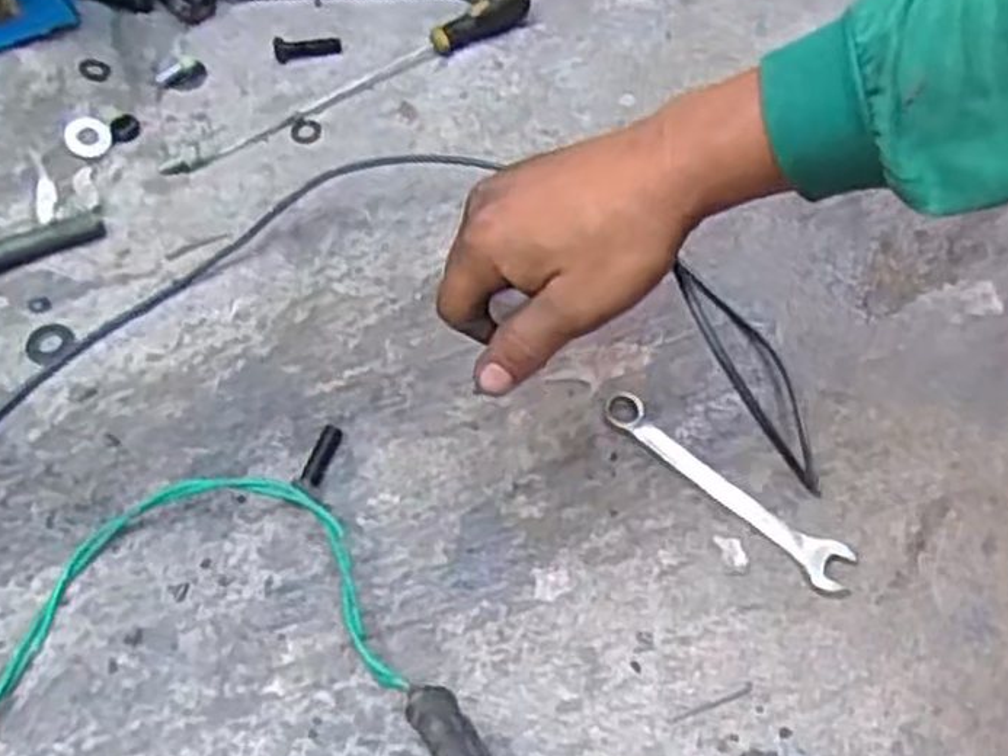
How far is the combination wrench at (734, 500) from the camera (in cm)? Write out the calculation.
Edge pixels: (605, 417), (846, 589)
True size across the line of sight ≈ 16.0 cm
Size in pixels = √((846 - 605)² + (589 - 417)²) = 296 px
Focal length ≈ 1110 px
Distance = focal length × true size / size in pixels = 1110 × 16.0 / 296 = 60.0 cm
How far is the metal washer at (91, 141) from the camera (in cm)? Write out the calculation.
Edge pixels: (62, 138), (113, 138)
True size across the line of sight ≈ 3.3 cm
Size in pixels = 113 - 62 = 51 px
Distance = focal length × true size / size in pixels = 1110 × 3.3 / 51 = 71.8 cm
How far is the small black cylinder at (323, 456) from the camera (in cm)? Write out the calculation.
Edge pixels: (336, 425), (306, 487)
True size across the line of sight ≈ 3.8 cm
Size in pixels = √((336 - 306)² + (487 - 425)²) = 69 px
Distance = focal length × true size / size in pixels = 1110 × 3.8 / 69 = 61.1 cm
